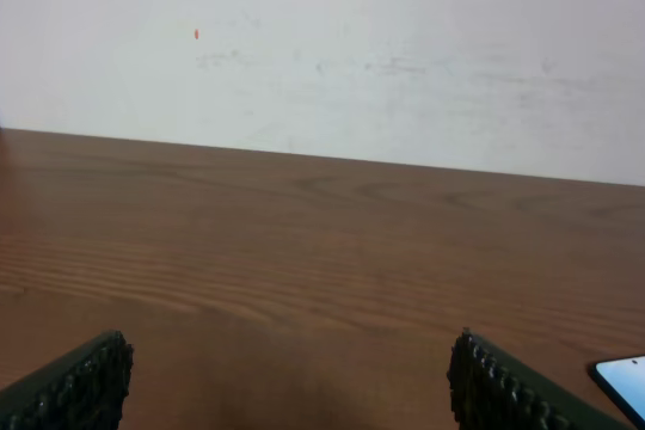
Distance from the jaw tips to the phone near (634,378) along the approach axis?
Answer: It's 12.9 cm.
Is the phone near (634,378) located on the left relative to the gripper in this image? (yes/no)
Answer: no
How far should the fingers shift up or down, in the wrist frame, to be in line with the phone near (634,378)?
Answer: Should be 15.7 cm down.
